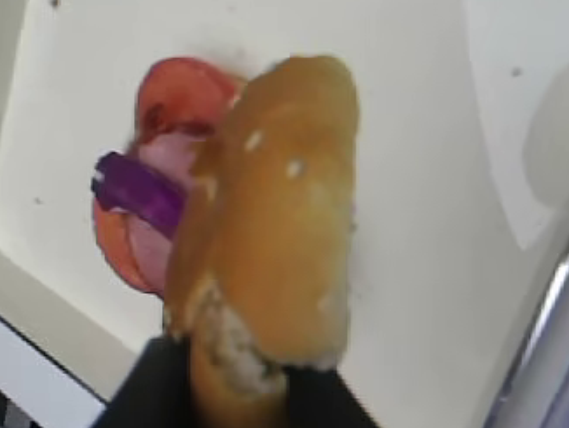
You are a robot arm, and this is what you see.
From where the picture was taken, the surface at 274,418 is about 99 mm away.
The camera sees the surface at 306,102 at a depth of 106 mm.
Measured from the camera, the surface at 479,315 is 273 mm away.
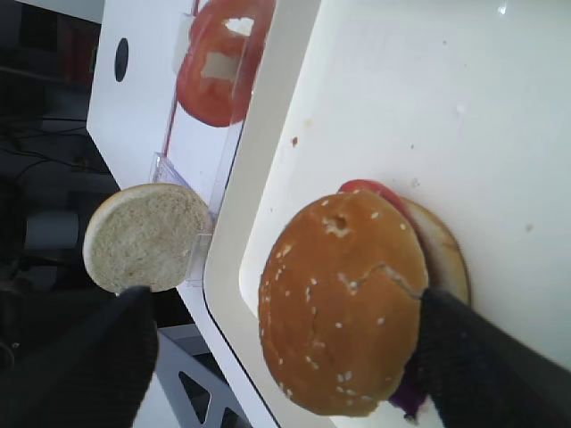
From where the picture was taken, the surface at 106,372 is about 91 mm away.
The camera sees the surface at 113,147 at a depth of 601 mm.
Measured from the camera, the surface at 359,244 is 154 mm away.
